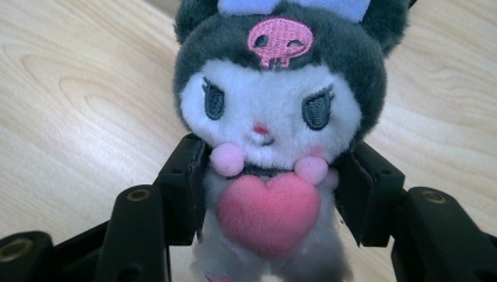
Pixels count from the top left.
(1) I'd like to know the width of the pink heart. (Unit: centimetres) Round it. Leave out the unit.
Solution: 3
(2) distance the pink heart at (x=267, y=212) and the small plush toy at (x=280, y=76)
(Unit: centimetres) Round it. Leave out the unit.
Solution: 4
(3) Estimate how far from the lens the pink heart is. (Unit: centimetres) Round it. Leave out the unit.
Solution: 7
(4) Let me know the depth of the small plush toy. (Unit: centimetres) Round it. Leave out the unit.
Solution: 7
